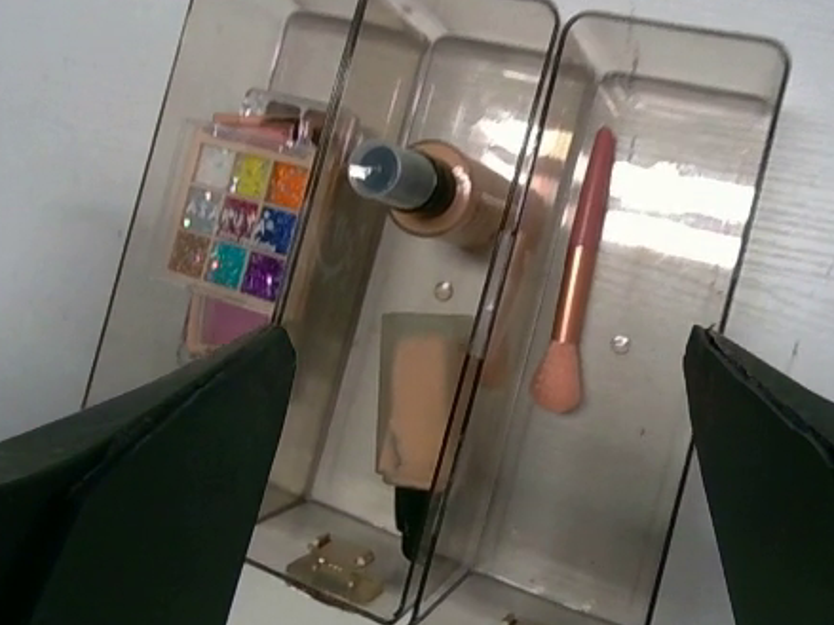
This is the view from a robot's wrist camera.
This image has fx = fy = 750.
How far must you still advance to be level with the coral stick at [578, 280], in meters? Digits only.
0.106
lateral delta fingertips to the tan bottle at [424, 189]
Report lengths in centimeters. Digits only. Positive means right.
-2.6
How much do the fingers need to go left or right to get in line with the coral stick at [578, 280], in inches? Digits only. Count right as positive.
1.2
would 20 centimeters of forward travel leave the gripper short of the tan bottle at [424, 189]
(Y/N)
N
